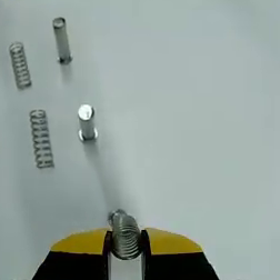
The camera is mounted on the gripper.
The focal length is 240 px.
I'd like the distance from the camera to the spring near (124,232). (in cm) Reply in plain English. From where the picture was taken, the spring near (124,232) is about 12.3 cm away.
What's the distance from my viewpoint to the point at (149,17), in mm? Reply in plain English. From where the picture was taken, the point at (149,17) is about 265 mm away.
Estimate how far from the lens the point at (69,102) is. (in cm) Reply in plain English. From the lens, the point at (69,102) is about 21.7 cm away.
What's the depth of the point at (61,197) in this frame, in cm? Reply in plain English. From the viewpoint of this photo, the point at (61,197) is 19.3 cm away.
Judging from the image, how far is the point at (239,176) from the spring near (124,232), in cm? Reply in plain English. distance from the point at (239,176) to the spring near (124,232) is roughly 15.5 cm
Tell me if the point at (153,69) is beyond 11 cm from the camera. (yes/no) yes
